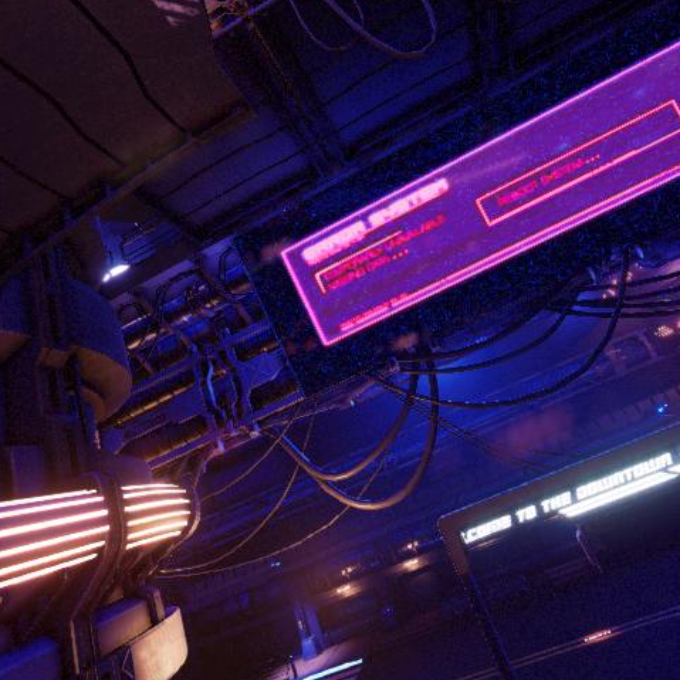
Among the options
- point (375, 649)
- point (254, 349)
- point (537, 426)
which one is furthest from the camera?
point (537, 426)

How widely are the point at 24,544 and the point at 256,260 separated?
25.9ft

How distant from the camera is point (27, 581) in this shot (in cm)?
460

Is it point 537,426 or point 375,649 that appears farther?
point 537,426

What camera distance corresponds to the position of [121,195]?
5376 mm

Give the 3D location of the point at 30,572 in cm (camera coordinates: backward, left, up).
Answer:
(-452, 288, -215)

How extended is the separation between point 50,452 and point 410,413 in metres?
40.0

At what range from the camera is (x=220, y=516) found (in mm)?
34443

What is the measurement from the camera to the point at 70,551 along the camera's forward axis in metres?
4.82

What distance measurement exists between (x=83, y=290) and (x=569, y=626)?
23503mm

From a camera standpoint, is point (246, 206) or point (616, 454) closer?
point (616, 454)

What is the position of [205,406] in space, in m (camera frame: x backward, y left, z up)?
(-12.34, 3.56, -1.71)

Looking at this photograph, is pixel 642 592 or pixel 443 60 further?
pixel 642 592

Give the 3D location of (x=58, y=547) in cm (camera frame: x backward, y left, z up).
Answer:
(-471, 274, -200)

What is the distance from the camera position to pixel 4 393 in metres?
6.16

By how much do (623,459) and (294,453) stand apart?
7.34 metres

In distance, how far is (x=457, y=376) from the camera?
53855mm

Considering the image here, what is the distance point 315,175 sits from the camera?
10.8 metres

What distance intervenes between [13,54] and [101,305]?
4985mm

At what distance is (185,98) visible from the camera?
15.6 ft

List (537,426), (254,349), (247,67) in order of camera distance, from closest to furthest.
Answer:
(247,67)
(254,349)
(537,426)

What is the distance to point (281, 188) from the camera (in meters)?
11.0

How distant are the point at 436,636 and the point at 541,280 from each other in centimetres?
2390
